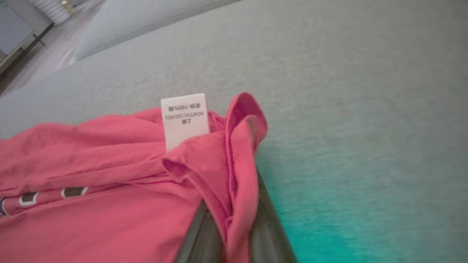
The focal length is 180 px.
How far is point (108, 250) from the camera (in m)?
0.10
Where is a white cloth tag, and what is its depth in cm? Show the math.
Location: (185, 121)
Edges: (163, 125), (207, 119)
Apparent size = √((207 - 163)² + (125 - 119)²) = 44 px
Actual size ≈ 2.6 cm
Depth = focal length · actual size / apparent size = 180 · 2.6 / 44 = 10.6 cm
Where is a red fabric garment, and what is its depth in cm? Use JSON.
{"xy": [91, 204], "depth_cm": 12.0}
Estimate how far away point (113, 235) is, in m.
0.11
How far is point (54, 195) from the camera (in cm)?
12.8
